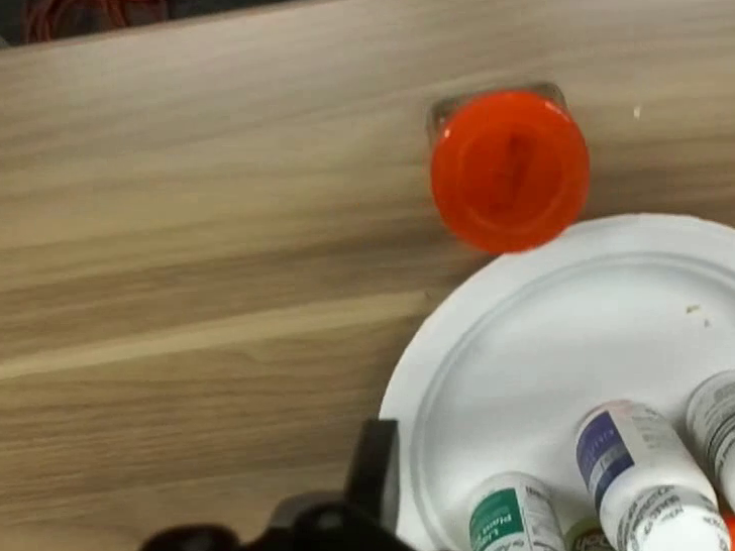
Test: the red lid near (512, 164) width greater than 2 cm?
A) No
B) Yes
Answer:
B
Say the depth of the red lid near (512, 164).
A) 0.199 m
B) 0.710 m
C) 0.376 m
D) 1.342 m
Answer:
A
